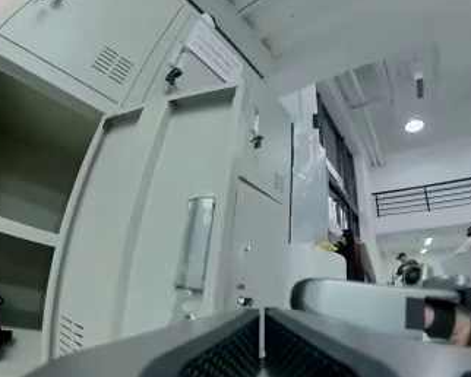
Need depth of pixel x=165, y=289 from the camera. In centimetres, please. 19.2 cm.
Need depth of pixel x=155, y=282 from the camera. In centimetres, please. 20.1 cm.
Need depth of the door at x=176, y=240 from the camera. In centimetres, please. 21.0 cm.
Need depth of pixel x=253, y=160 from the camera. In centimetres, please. 63.9 cm.
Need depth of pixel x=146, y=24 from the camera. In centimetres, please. 43.3 cm.
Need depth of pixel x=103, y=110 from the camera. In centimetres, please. 34.5 cm.
